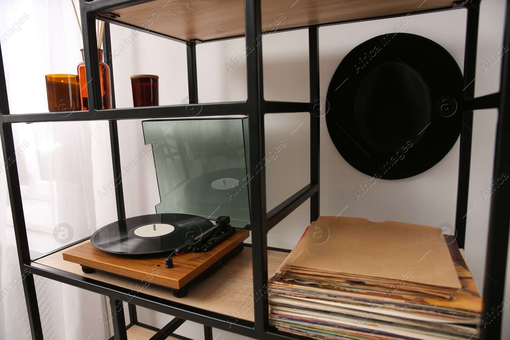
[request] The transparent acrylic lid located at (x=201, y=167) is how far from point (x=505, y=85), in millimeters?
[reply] 752 mm
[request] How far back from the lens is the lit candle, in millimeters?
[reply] 920 mm
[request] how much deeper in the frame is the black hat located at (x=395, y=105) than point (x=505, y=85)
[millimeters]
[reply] 386 mm
